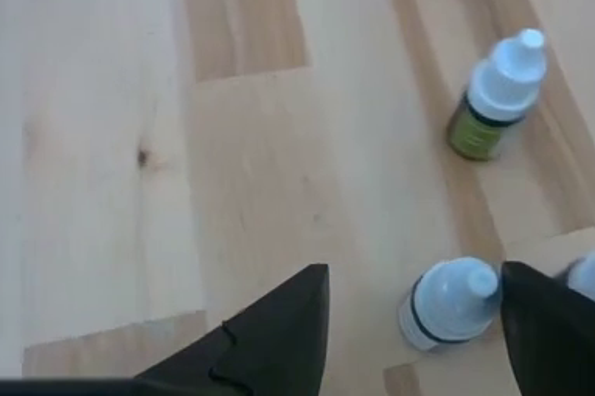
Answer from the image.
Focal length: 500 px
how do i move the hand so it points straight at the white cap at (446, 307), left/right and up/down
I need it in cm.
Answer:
Right: 0.6 cm, down: 0.6 cm.
